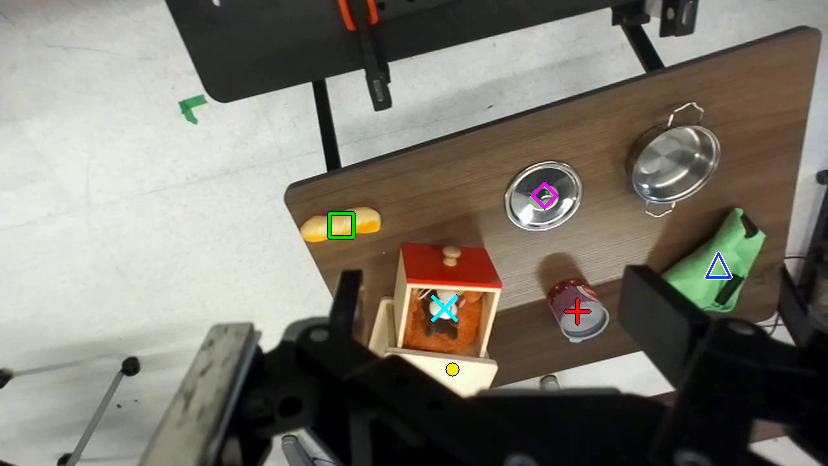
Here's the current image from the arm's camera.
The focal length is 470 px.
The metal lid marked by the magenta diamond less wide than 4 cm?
no
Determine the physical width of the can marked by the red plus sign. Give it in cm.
6 cm
